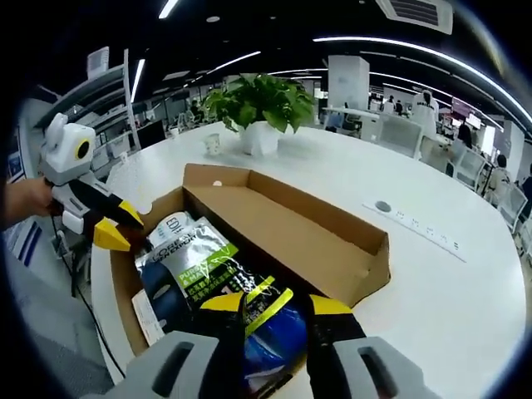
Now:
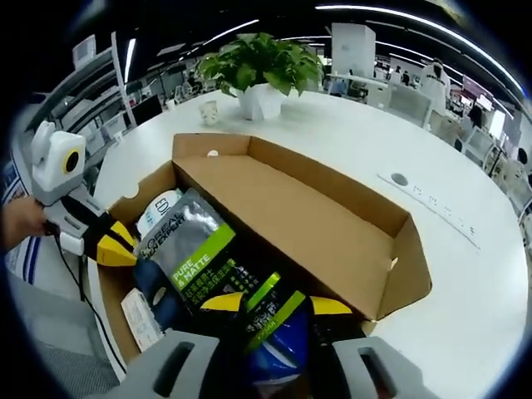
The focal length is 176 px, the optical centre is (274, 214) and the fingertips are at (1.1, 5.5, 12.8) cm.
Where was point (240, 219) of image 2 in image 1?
[242, 236]
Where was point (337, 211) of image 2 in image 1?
[323, 235]
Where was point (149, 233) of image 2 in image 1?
[161, 245]
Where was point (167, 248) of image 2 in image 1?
[177, 256]
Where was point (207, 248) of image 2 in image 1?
[212, 260]
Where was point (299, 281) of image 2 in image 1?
[294, 286]
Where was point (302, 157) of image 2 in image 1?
[294, 189]
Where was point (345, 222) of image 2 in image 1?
[328, 242]
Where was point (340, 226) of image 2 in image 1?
[323, 244]
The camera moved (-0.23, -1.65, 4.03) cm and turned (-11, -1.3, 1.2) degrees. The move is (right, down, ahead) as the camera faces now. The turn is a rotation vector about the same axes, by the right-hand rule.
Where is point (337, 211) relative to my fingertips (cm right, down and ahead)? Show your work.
Same point in image 1: (323, 235)
Lens distortion: small
With the camera's turn undone = (323, 235) rotated by (11, 1.3, -1.2) degrees = (327, 200)
Parallax in y = 200 - 211 = -11 px
Pixels from centre = 200 - 214 = -14 px
Depth = (focal length × move down - pixels from centre × move ahead) / parallax = (176 × (-1.65) - (-14) × 4.03) / (-11) = (-290.4 - (-56.42)) / (-11) = -233.98 / (-11) = 21.3 cm
Right of the camera ≈ 7.9 cm
Down from the camera ≈ -0.4 cm
From the fingertips = (right, down, depth) - fingertips = (7.9, -0.4, 21.3) - (1.1, 5.5, 12.8) = (6.8, -5.9, 8.5) cm
Between the fingers? no
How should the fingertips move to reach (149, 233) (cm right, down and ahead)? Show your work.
Same point in image 1: (161, 245)
Lens distortion: too large to triangulate
Depth ≈ 15.9 cm
Right of the camera ≈ -13.9 cm
Down from the camera ≈ 2.1 cm
From the fingertips = (right, down, depth) - fingertips = (-13.9, 2.1, 15.9) - (1.1, 5.5, 12.8) = (-15.0, -3.4, 3.1) cm
Between the fingers? no
